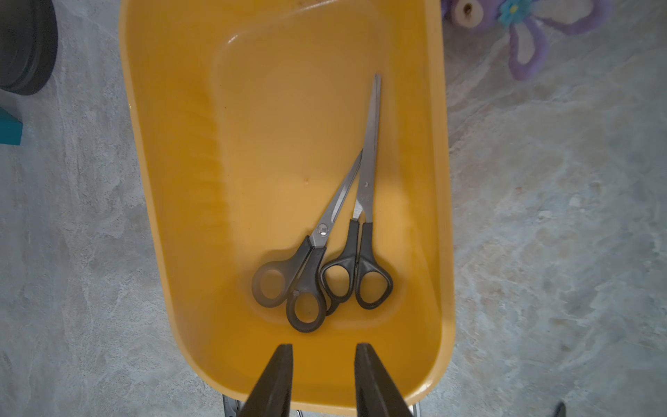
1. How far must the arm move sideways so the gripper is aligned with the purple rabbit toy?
right 11.6cm
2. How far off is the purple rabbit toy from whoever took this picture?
11.0cm
